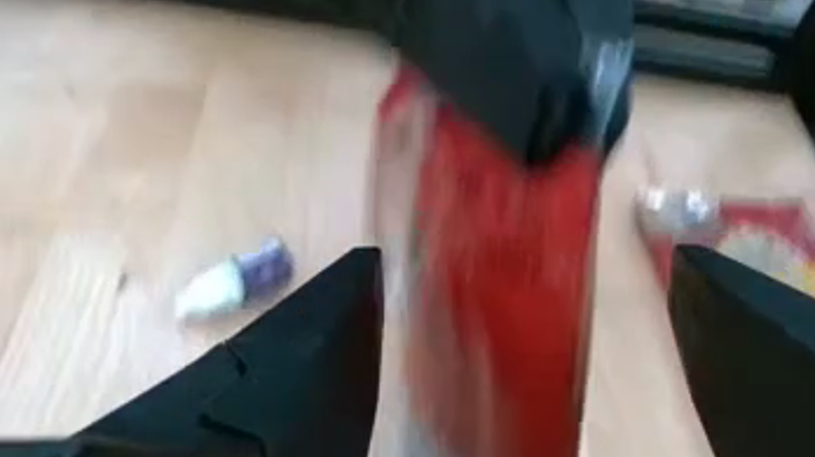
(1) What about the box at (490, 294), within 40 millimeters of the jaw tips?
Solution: yes
